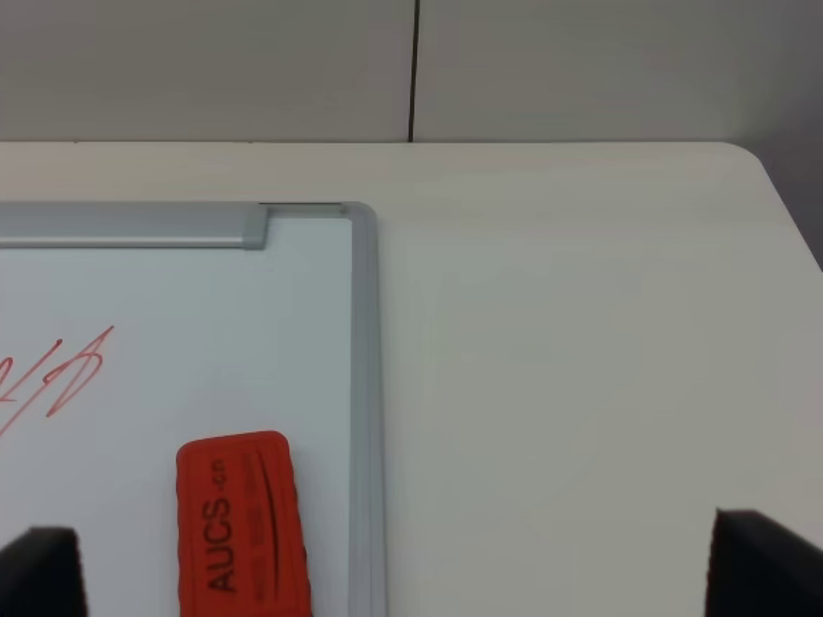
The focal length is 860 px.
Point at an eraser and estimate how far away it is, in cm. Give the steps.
Position in the image: (243, 546)
Opposite edges: (178, 553), (302, 537)
Apparent span = √((302 - 178)² + (553 - 537)²) = 125 px
Physical span ≈ 5.4 cm
Distance = focal length × physical span / apparent span = 860 × 5.4 / 125 = 37.2 cm
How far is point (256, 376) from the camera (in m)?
0.480
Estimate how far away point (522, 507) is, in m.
0.429
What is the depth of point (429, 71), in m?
0.598
